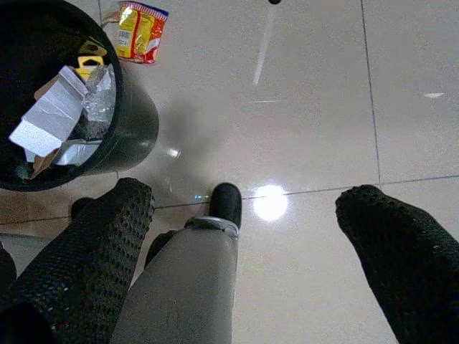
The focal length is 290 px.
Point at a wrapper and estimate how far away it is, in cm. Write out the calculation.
Location: (140, 31)
Edge pixels: (118, 27), (160, 39)
Apparent size = √((160 - 118)² + (39 - 27)²) = 44 px
Physical size ≈ 8.6 cm
Distance = focal length · physical size / apparent size = 290 · 8.6 / 44 = 56.7 cm
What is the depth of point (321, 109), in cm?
62.1
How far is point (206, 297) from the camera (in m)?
0.15
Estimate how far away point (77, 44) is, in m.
0.51
